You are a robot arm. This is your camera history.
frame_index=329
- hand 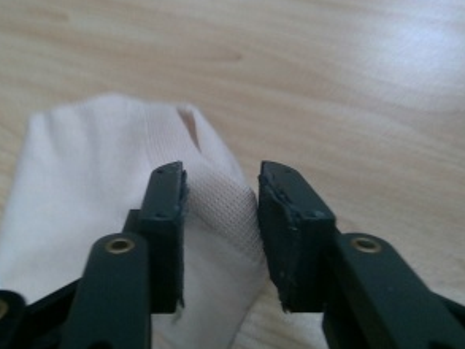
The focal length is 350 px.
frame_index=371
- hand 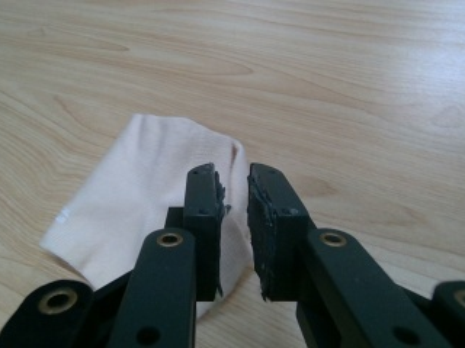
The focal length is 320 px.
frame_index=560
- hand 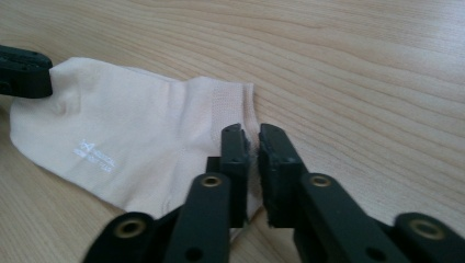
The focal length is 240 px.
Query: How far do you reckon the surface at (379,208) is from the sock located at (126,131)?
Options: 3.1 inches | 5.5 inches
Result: 5.5 inches
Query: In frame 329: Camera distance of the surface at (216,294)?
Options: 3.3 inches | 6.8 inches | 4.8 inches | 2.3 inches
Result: 3.3 inches
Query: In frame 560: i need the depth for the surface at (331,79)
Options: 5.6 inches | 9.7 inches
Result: 5.6 inches
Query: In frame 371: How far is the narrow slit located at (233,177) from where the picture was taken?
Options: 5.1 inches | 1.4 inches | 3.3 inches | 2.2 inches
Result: 5.1 inches
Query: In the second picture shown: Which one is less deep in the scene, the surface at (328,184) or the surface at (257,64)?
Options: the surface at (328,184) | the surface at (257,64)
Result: the surface at (328,184)
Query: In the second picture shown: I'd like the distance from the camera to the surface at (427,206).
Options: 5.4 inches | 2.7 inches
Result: 5.4 inches
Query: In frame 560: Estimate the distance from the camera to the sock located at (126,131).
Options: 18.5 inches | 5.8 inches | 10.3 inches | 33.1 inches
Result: 5.8 inches
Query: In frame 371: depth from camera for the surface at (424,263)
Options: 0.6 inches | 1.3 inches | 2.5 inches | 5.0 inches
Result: 5.0 inches
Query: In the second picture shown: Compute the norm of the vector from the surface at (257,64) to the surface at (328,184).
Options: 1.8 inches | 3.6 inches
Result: 3.6 inches
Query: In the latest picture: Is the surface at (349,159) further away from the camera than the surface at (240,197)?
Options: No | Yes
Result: Yes
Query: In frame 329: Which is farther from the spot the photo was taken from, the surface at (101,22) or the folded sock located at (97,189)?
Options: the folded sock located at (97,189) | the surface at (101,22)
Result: the surface at (101,22)
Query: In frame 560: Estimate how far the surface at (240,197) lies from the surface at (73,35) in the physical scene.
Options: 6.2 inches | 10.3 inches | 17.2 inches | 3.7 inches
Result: 10.3 inches
